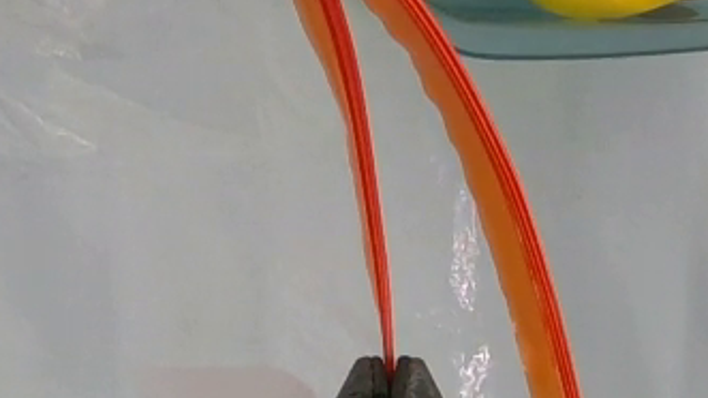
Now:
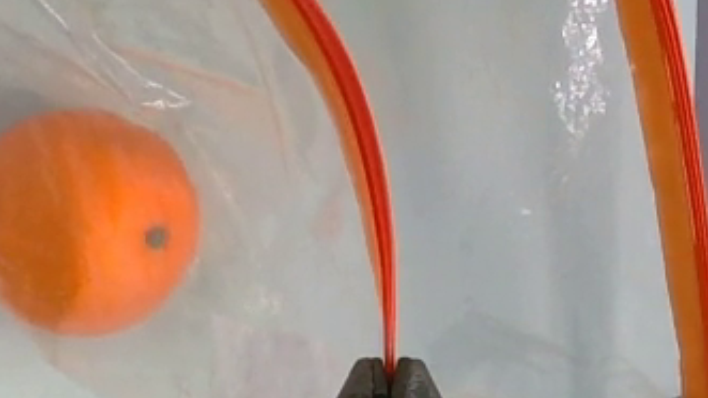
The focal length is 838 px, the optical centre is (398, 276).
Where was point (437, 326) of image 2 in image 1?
out of view
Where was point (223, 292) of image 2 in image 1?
hidden
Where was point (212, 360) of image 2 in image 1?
out of view
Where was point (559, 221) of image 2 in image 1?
out of view
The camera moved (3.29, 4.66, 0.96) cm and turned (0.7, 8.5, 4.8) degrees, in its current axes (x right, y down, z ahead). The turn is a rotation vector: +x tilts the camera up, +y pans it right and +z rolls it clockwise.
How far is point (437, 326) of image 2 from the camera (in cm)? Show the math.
In image 1: out of view, so can't triangulate
Depth ≈ 51.4 cm
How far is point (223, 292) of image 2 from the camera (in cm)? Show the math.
In image 1: hidden, so can't triangulate
Depth ≈ 36.3 cm
